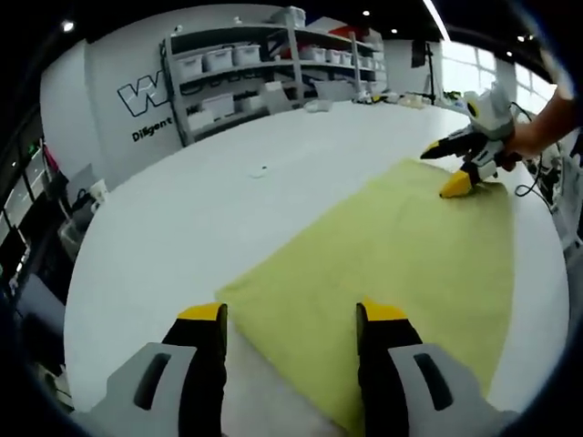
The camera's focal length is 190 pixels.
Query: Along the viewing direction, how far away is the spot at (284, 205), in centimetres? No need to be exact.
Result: 25
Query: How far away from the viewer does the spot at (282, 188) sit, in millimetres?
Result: 278
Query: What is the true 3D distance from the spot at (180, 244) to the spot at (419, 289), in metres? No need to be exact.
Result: 0.26
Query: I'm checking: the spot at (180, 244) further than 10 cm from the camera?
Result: Yes
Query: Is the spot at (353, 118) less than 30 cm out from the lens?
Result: No
